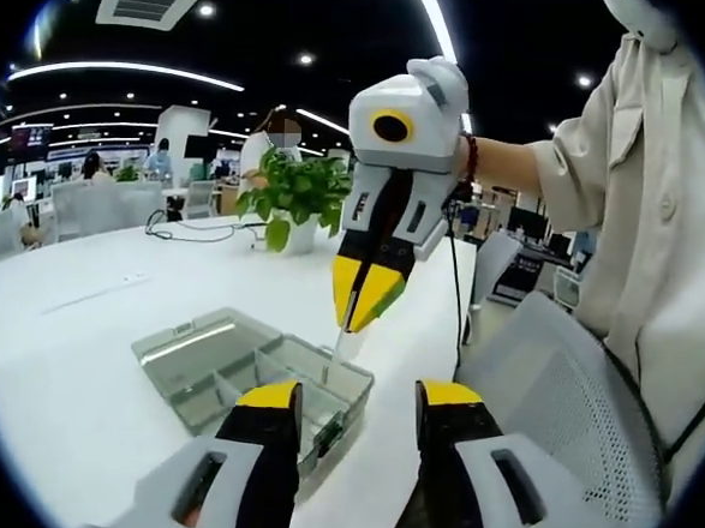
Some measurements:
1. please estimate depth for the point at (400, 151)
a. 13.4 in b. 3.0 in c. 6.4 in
c.
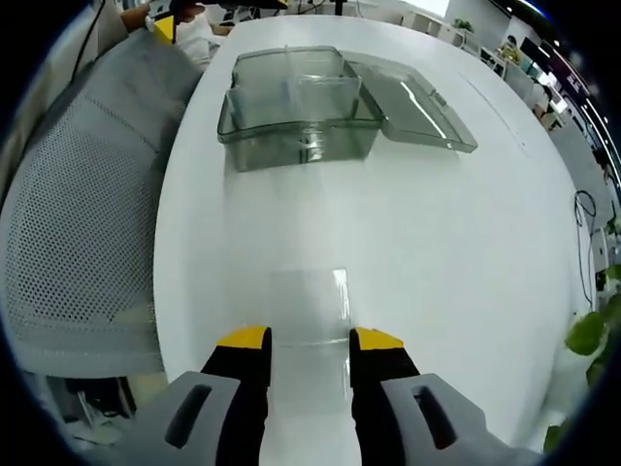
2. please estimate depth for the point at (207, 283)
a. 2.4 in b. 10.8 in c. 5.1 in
c.
